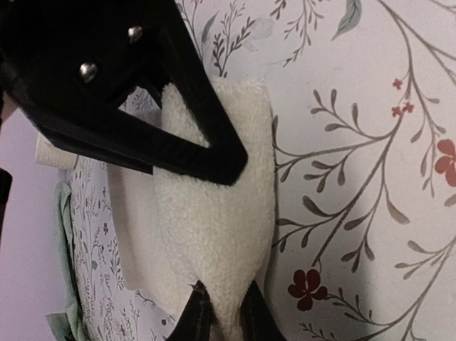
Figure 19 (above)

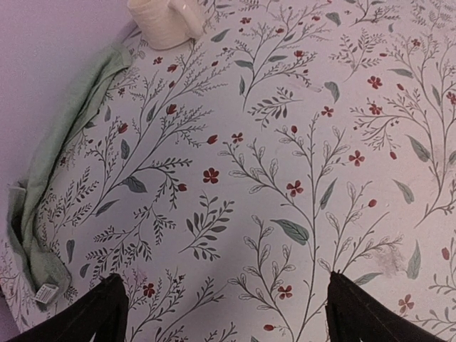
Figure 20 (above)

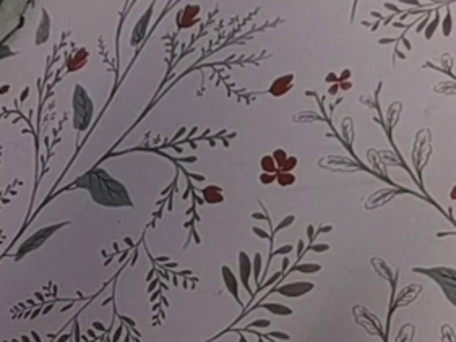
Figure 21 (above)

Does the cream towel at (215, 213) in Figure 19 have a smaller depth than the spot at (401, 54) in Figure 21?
yes
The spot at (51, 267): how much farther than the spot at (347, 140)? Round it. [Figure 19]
0.34m
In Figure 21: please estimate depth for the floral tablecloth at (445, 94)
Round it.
0.21m
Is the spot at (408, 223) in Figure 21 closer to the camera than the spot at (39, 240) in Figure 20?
yes
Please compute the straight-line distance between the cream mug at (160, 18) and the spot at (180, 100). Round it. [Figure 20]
0.12m
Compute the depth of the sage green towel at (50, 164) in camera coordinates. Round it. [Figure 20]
0.30m
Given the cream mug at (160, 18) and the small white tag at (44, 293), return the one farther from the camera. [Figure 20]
the cream mug
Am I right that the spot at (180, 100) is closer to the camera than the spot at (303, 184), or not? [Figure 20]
no
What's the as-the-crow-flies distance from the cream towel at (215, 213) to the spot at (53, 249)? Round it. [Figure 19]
0.56m
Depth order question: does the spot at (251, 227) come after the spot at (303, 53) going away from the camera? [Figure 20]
no
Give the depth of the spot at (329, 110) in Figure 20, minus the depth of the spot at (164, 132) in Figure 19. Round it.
0.14m
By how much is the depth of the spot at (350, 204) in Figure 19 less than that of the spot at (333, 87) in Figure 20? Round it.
0.14m
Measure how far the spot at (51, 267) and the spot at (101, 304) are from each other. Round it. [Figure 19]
0.26m
